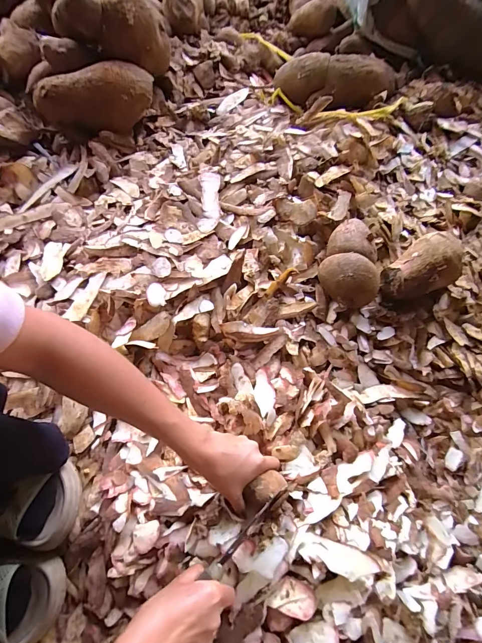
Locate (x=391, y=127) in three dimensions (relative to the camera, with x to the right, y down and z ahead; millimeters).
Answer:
(304, -393, 643)

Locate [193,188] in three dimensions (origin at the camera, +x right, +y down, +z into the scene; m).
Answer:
(-0.086, -0.237, 0.569)

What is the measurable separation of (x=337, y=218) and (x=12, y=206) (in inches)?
23.25

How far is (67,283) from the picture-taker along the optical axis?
0.504m

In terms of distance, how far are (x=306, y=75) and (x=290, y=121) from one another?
16.1cm

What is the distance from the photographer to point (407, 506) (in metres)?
0.394

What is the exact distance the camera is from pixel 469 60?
2.261 feet

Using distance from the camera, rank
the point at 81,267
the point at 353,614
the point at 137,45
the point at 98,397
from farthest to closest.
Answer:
the point at 137,45 > the point at 81,267 > the point at 353,614 > the point at 98,397

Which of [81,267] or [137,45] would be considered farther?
[137,45]

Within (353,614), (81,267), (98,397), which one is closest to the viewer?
(98,397)

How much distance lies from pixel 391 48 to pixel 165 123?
56.7 centimetres

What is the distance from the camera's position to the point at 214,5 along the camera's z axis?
843mm

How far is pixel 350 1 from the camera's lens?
748 millimetres

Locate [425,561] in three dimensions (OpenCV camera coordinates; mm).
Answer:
(221, 289, 382)

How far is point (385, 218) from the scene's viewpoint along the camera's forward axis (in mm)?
544

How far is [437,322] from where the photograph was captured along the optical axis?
1.633ft

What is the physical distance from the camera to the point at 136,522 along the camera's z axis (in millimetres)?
401

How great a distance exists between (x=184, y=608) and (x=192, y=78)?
3.080 feet

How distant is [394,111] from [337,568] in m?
0.775

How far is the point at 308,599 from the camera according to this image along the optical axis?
0.356 meters

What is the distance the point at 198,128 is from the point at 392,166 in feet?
1.323

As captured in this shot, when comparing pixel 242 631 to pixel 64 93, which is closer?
pixel 242 631

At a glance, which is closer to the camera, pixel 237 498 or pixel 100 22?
pixel 237 498
